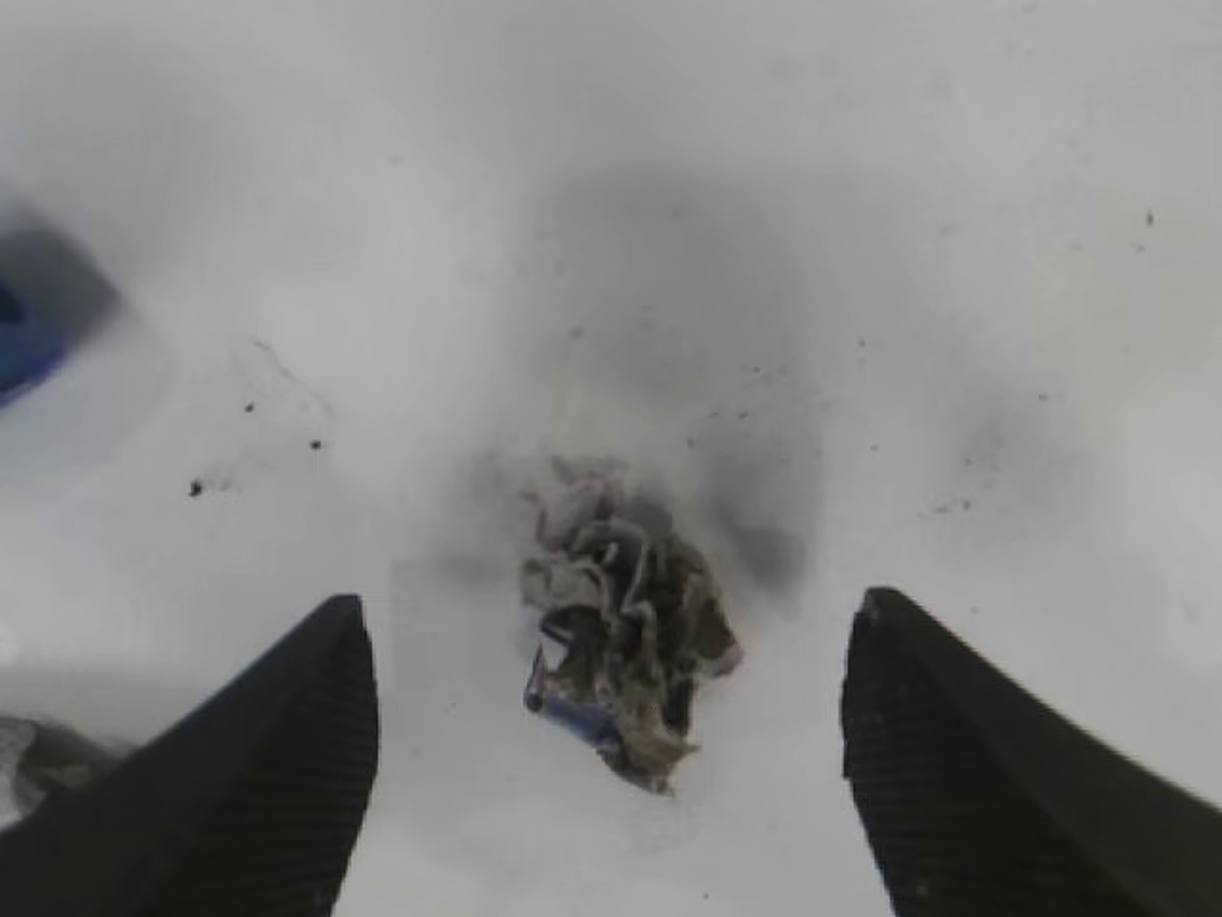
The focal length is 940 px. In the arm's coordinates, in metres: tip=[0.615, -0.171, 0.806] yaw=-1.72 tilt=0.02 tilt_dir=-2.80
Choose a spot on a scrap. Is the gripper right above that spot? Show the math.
Scrap: pixel (619, 642)
Going straight down, the gripper lands at: (605, 618)
Gap right in the image ≈ 0.001 m
Gap up in the image ≈ -0.002 m
Image right, in the arm's axes = (cos(yaw), sin(yaw)) = (cos(-1.72), sin(-1.72)) = (-0.149, -0.989)
Image up, in the arm's axes = (-sin(yaw), cos(yaw)) = (0.989, -0.149)
Move = gap right * image right + gap up * image up = 0.001 * (-0.149, -0.989) + (-0.002) * (0.989, -0.149) = (-0.002, -0.001) m
New position = tip + move = (0.615, -0.171) + (-0.002, -0.001) = (0.613, -0.172) m
Distance to move = sqrt((-0.002)^2 + (-0.001)^2) = 0.002 m
Lined up (within 0.02 m)? 0.002 < 0.02, so yes
